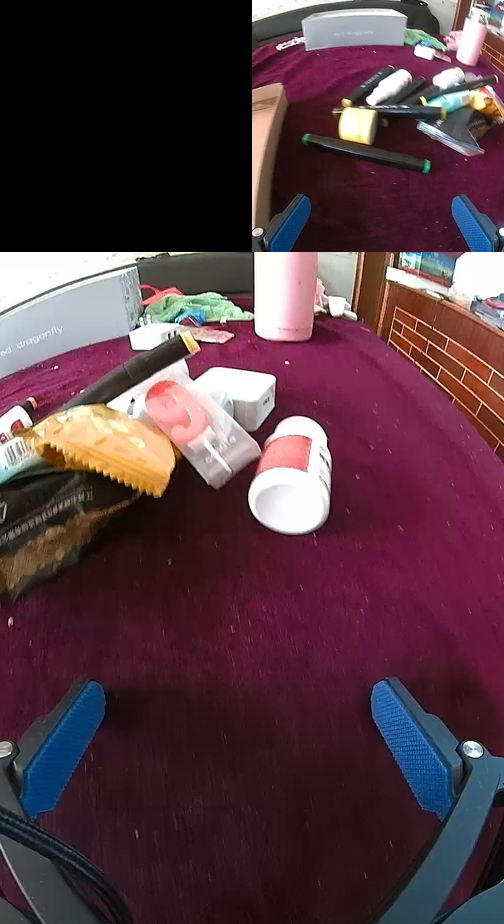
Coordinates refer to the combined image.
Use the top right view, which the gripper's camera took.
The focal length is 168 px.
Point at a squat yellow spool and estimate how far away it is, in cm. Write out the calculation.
Position in the image: (357, 126)
Edges: (338, 121), (376, 128)
Apparent span = sqrt((376 - 338)**2 + (128 - 121)**2) = 39 px
Real span ~ 4.3 cm
Distance from the camera = focal length * real span / apparent span = 168 * 4.3 / 39 = 18.5 cm
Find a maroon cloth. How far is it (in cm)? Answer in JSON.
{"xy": [378, 210], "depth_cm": 14.8}
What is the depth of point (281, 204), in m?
0.141
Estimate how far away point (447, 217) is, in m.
0.145
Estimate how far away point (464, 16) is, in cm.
105.7
